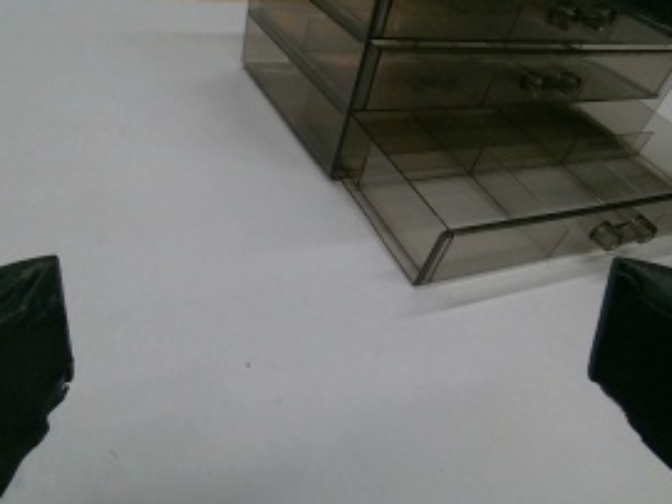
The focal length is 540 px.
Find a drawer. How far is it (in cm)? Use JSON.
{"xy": [425, 78], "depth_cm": 25.1}
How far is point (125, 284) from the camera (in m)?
0.20
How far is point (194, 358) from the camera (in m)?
0.18
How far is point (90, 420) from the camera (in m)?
0.16
